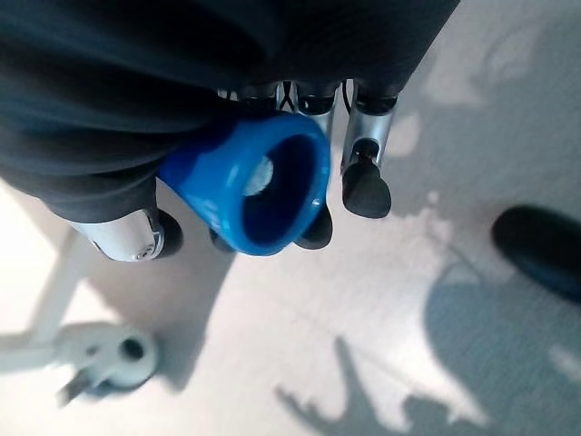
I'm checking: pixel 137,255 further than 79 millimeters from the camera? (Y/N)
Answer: Y.
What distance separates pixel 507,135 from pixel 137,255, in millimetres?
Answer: About 409 millimeters.
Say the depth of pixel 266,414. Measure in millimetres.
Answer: About 405 millimeters.
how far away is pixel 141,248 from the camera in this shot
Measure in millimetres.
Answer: About 98 millimeters.
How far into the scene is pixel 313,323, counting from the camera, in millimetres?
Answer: About 390 millimeters.
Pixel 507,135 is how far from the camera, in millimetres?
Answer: About 332 millimeters.
